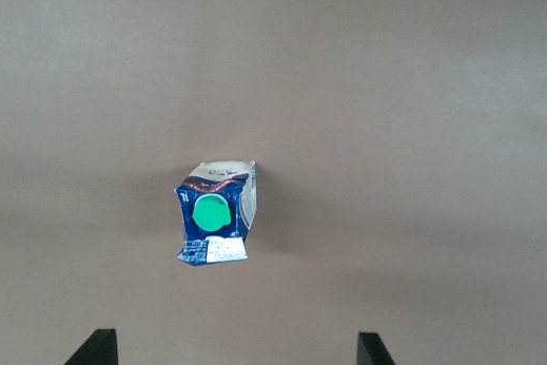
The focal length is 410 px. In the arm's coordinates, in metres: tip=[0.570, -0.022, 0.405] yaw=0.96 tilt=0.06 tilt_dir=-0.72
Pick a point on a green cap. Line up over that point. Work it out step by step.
Green cap: pixel (210, 212)
Where the gripper would land: (259, 186)
Offset right in the picture ≈ -0.041 m
Offset up in the picture ≈ 0.008 m (as if seen from straight overhead; perspective puts the point's pixel below the landing spot)
Picture right, in the arm's axes = (cos(yaw), sin(yaw)) = (cos(0.96), sin(0.96)) = (0.574, 0.819)
Picture up, in the arm's axes = (-sin(yaw), cos(yaw)) = (-0.819, 0.574)
Move = offset right × picture right + offset up × picture up = -0.041 × (0.574, 0.819) + 0.008 × (-0.819, 0.574) = (-0.030, -0.029) m
Goal = tip + move = (0.570, -0.022) + (-0.030, -0.029) = (0.540, -0.051) m
Distance to move = √((-0.030)² + (-0.029)²) = 0.042 m
Lined up before moving (within 0.02 m)? 0.042 ≥ 0.02, so no
